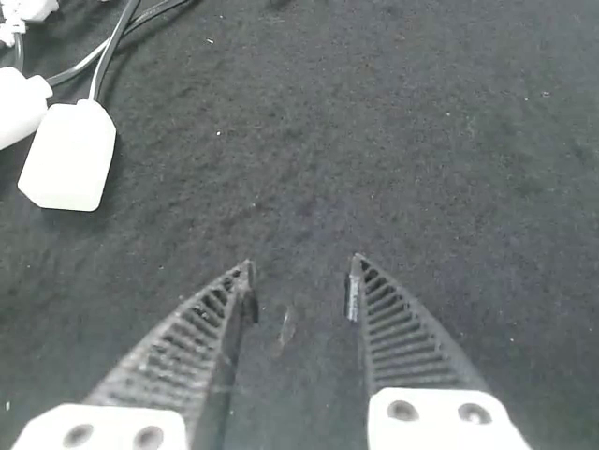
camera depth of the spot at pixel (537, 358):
18.3 cm.
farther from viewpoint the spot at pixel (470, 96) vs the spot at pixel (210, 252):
The spot at pixel (470, 96).
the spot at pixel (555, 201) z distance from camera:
21.5 cm.
